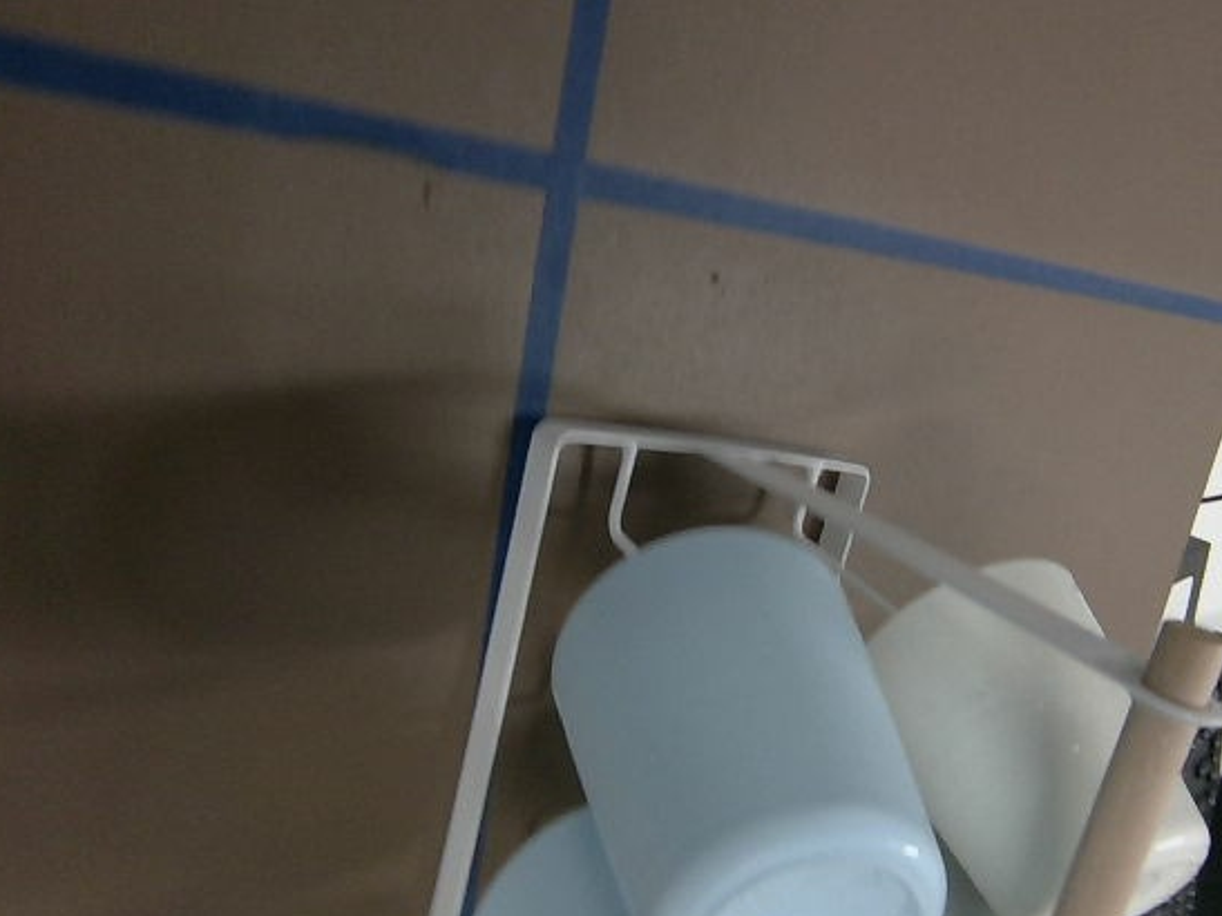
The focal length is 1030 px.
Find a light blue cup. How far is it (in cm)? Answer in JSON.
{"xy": [767, 838], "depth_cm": 17.7}
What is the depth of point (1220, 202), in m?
0.461
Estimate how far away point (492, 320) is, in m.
0.282
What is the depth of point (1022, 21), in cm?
35.5
